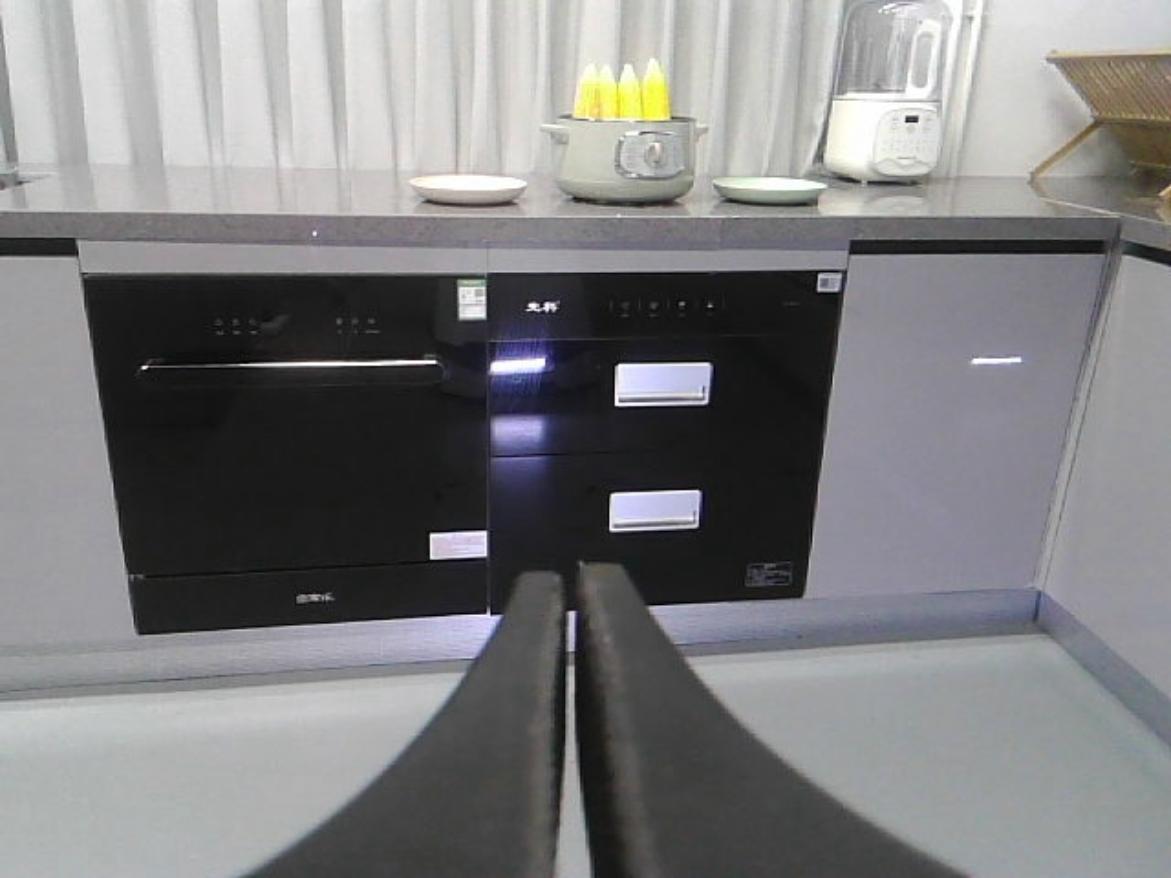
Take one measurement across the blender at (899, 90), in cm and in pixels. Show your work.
True size ≈ 23.1 cm
Opposite edges: (835, 82), (944, 96)
Size in pixels = √((944 - 835)² + (96 - 82)²) = 110 px
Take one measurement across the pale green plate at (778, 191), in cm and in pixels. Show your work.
True size ≈ 18.2 cm
Opposite edges: (716, 191), (824, 191)
Size in pixels = 824 - 716 = 108 px
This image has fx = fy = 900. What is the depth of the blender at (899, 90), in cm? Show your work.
Distance = focal length × true size / size in pixels = 900 × 23.1 / 110 = 189.0 cm
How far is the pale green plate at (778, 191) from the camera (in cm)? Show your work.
Distance = focal length × true size / size in pixels = 900 × 18.2 / 108 = 151.7 cm
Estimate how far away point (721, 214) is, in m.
1.451
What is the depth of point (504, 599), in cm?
162.2
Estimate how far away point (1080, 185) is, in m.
1.945
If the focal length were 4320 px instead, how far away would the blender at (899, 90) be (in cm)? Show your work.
Distance = focal length × true size / size in pixels = 4320 × 23.1 / 110 = 907.2 cm
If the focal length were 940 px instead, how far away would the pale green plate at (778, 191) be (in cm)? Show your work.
Distance = focal length × true size / size in pixels = 940 × 18.2 / 108 = 158.4 cm
